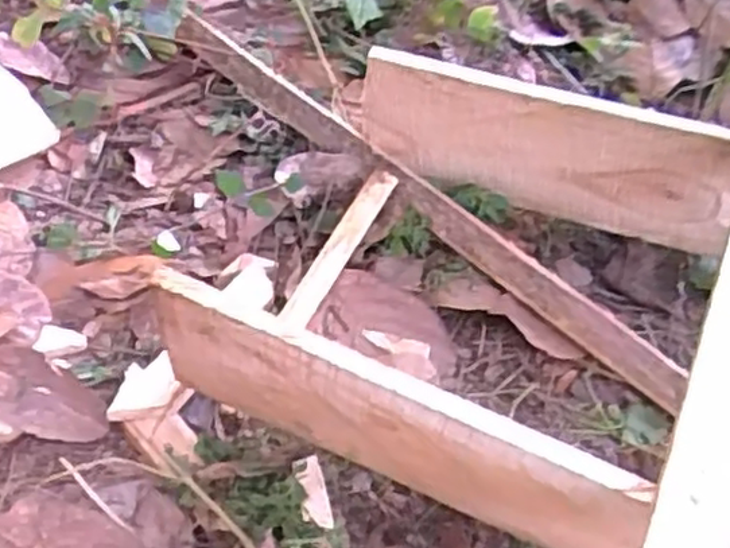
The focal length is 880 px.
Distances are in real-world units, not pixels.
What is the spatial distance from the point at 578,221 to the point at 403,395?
12.87 inches

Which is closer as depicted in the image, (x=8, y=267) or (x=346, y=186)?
(x=8, y=267)

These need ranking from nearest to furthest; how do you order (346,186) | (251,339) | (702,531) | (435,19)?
1. (702,531)
2. (251,339)
3. (346,186)
4. (435,19)

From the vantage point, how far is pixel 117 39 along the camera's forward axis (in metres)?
0.759

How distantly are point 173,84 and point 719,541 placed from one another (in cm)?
60.0

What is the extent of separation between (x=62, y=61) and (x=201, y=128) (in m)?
0.176

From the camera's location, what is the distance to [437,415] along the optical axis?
0.449m

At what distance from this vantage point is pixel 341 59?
2.786ft

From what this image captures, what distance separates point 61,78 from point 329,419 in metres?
0.453

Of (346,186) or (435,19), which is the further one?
(435,19)

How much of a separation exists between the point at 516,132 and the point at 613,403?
8.33 inches

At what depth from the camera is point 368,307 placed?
64.4cm

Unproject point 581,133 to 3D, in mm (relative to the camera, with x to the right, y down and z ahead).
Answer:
(159, -103, 652)

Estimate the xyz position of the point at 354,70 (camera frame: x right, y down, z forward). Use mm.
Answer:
(-10, -195, 841)

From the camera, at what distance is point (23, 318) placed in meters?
0.601

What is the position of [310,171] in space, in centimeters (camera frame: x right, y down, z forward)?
(-4.5, -8.3, 71.7)

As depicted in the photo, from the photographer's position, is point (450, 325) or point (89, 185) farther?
point (89, 185)

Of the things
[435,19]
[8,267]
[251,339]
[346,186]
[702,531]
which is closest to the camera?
[702,531]

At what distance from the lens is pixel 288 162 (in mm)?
712

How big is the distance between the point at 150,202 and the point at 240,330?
0.274 meters

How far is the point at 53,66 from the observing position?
795 mm

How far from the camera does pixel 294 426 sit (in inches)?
21.44

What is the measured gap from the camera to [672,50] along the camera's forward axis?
36.20 inches
